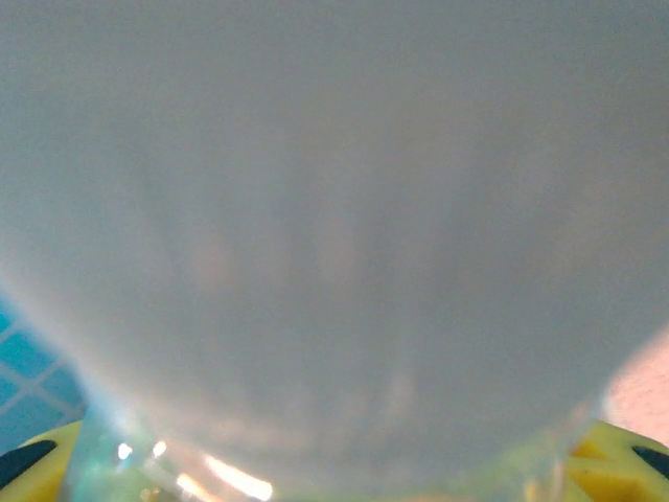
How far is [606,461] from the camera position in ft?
0.190

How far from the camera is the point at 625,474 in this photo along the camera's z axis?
5.5 cm

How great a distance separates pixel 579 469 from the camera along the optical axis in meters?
0.057
